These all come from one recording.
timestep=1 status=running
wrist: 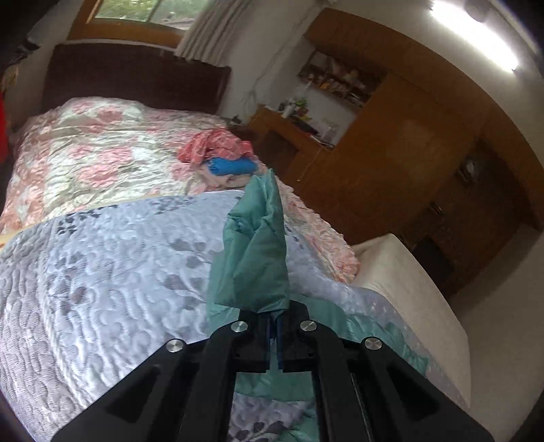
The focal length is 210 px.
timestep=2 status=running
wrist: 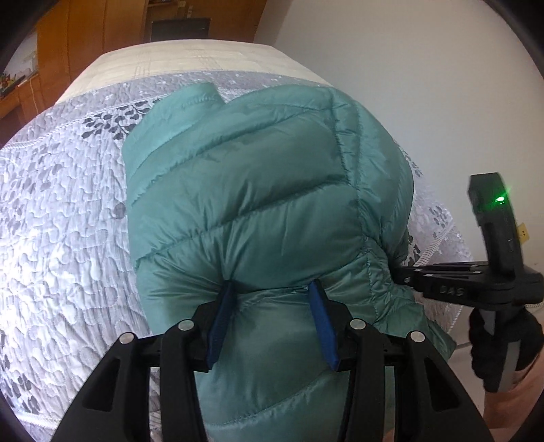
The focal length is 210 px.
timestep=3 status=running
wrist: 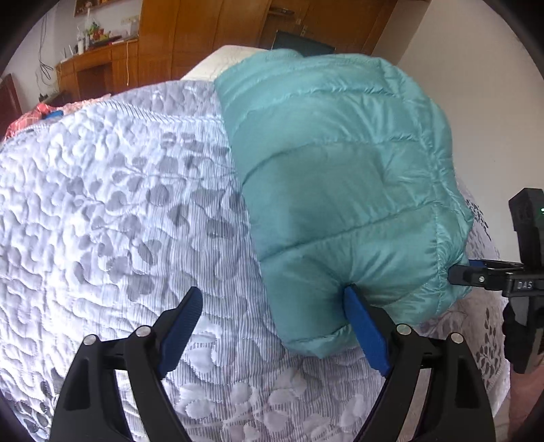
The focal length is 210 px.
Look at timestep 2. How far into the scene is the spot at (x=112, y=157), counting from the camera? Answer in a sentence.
The estimated depth of the spot at (x=112, y=157) from the camera is 0.23 m.
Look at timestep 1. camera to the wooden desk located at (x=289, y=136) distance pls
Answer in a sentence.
The estimated depth of the wooden desk located at (x=289, y=136) from the camera is 2.41 m.
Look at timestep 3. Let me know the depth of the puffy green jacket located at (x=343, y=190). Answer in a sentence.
Judging by eye, the puffy green jacket located at (x=343, y=190) is 0.12 m from the camera.
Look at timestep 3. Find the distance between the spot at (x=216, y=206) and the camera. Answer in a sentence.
The range from the camera to the spot at (x=216, y=206) is 0.19 m.
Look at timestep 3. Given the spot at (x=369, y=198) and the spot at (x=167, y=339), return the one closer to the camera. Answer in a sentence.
From the camera's viewpoint, the closer of the spot at (x=369, y=198) and the spot at (x=167, y=339) is the spot at (x=167, y=339).
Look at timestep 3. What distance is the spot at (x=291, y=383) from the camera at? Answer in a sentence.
Looking through the camera, the spot at (x=291, y=383) is about 0.12 m away.
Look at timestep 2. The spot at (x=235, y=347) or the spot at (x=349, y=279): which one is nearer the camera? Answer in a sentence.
Comparing the spot at (x=235, y=347) and the spot at (x=349, y=279), the smaller distance from the camera belongs to the spot at (x=235, y=347).
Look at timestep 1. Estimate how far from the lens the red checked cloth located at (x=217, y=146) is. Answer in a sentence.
Judging by eye, the red checked cloth located at (x=217, y=146) is 1.08 m from the camera.
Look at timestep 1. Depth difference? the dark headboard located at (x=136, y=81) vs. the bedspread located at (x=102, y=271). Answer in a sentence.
Subtracting the depth of the bedspread located at (x=102, y=271) from that of the dark headboard located at (x=136, y=81) gives 0.98 m.
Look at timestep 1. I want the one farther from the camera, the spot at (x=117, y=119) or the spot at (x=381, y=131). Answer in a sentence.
Between the spot at (x=117, y=119) and the spot at (x=381, y=131), the more distant from the lens is the spot at (x=381, y=131).
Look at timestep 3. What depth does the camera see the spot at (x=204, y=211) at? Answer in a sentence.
The spot at (x=204, y=211) lies at roughly 0.19 m from the camera.
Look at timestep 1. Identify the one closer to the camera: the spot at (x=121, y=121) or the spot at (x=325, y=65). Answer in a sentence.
Of the spot at (x=121, y=121) and the spot at (x=325, y=65), the shallower in depth is the spot at (x=121, y=121).
